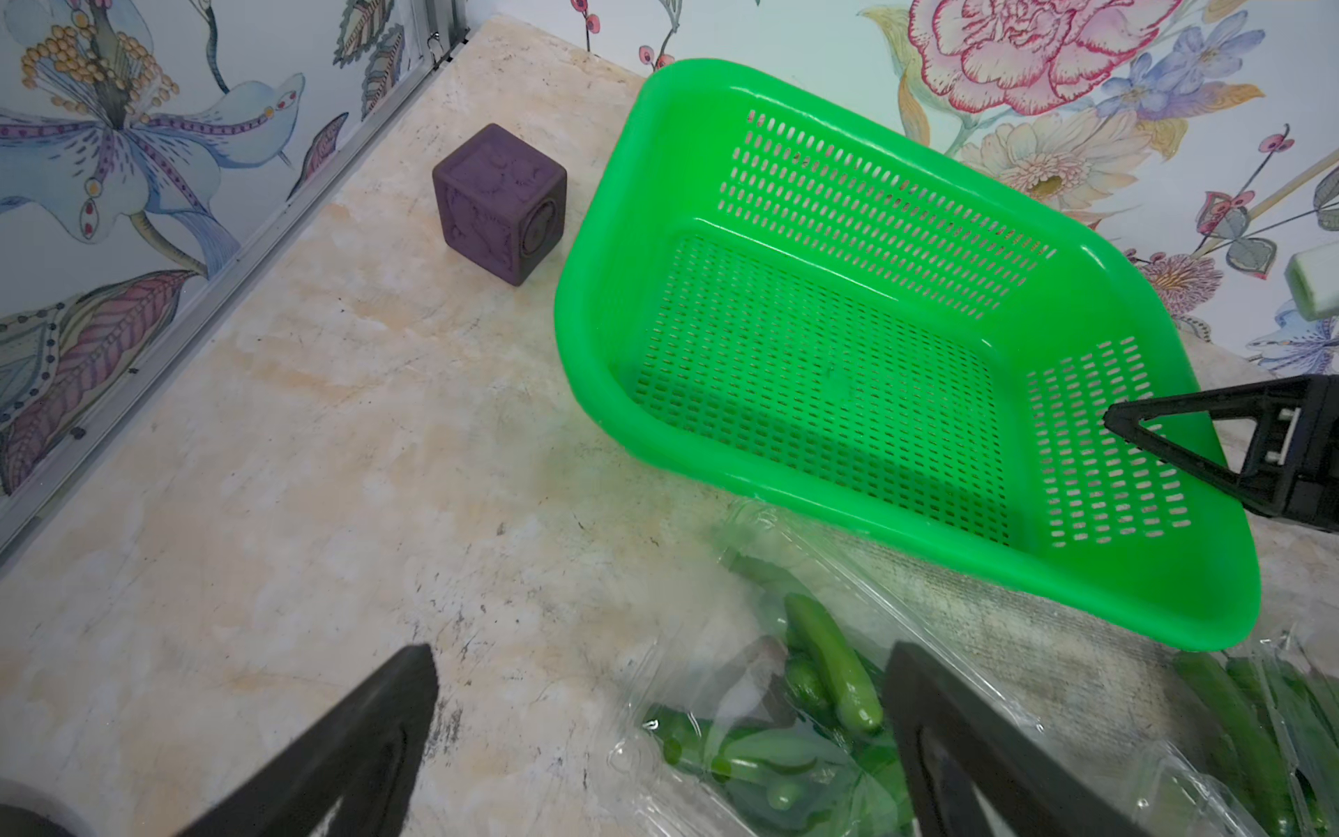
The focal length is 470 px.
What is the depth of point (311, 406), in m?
0.244
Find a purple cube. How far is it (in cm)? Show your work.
Location: (500, 204)
Edges: (464, 255), (533, 148)
Size in pixels = √((533 − 464)² + (255 − 148)²) = 127 px
Physical size ≈ 7.5 cm
Distance from the camera = focal length × physical size / size in pixels = 470 × 7.5 / 127 = 27.8 cm
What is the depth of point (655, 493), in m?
0.274
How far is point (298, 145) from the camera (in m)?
0.335
